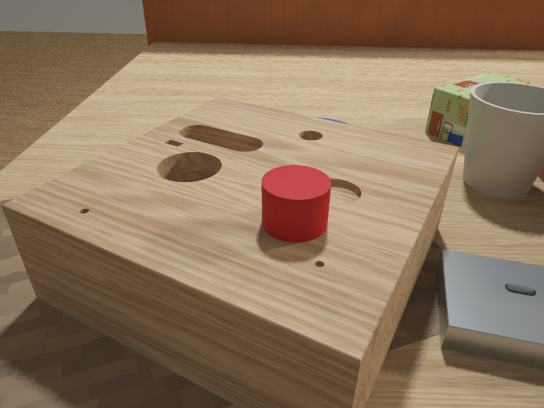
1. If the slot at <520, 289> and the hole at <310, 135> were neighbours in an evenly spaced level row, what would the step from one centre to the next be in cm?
16.0 cm.
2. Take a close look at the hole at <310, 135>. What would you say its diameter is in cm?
1.8 cm.
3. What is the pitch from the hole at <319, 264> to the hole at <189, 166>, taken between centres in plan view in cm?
12.0 cm.
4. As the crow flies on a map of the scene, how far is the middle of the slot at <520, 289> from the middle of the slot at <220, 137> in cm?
21.1 cm.
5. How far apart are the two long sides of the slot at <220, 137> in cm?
2.5 cm.
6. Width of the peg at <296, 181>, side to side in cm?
3.4 cm.
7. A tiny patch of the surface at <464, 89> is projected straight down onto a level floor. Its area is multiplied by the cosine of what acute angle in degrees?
0°.
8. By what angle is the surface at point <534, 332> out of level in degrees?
0°.
